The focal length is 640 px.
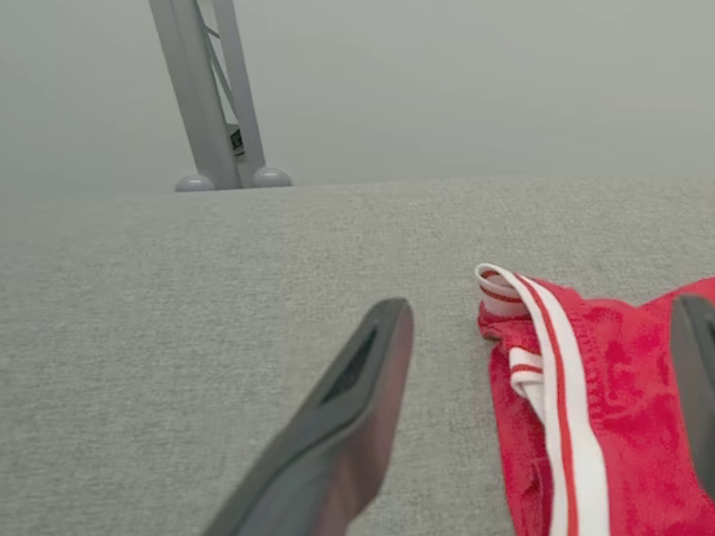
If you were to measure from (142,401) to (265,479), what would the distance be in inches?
7.36

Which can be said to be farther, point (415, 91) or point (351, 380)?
point (415, 91)

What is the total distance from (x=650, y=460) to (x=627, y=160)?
587 mm

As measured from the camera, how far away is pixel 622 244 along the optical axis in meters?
0.316

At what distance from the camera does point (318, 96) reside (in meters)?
0.672

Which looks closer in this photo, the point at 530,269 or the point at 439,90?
the point at 530,269

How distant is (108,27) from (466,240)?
0.458 meters

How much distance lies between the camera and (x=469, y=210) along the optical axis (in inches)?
14.17

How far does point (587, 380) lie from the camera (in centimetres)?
19.4

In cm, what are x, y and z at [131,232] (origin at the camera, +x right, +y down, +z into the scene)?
(-11.1, -1.8, 36.7)

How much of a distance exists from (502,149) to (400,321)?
619 millimetres

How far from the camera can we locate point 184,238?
35.7 centimetres

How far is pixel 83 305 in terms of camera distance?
1.006ft

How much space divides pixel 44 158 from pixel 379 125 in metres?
0.323

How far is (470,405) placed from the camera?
22.9 centimetres

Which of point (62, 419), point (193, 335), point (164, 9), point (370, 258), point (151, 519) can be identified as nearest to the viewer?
point (151, 519)

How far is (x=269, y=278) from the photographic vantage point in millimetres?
313

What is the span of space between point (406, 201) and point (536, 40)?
335mm

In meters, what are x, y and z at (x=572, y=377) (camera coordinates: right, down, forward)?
(0.066, 0.035, 0.193)

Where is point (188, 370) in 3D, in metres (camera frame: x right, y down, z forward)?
(-0.060, 0.038, 0.263)

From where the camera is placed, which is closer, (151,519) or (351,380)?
(351,380)

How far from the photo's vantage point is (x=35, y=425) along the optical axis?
247 millimetres

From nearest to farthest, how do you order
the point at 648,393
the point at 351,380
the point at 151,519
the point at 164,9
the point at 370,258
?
the point at 351,380, the point at 648,393, the point at 151,519, the point at 370,258, the point at 164,9
